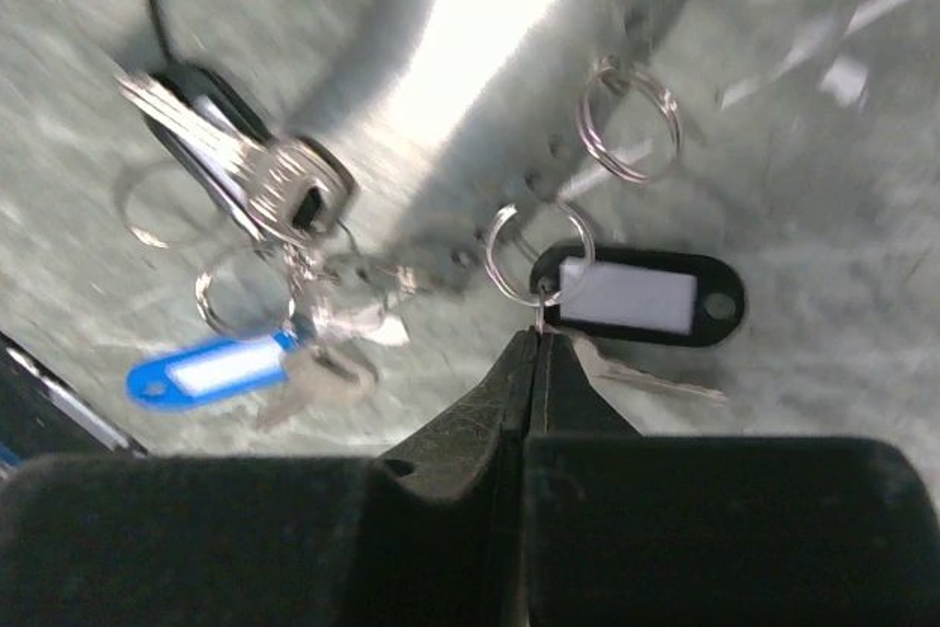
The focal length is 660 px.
Operator: To shrink the gap between the blue tag located at column 226, row 367 and the black-framed tag located at column 657, row 296, which way in the picture should the blue tag located at column 226, row 367 be slid, left or right? Format: JSON
Robot: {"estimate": "right"}
Operator: From the camera, which is not to the right of the other, the black-framed tag located at column 657, row 296 or the blue tag located at column 226, row 367? Format: JSON
Robot: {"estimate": "the blue tag"}
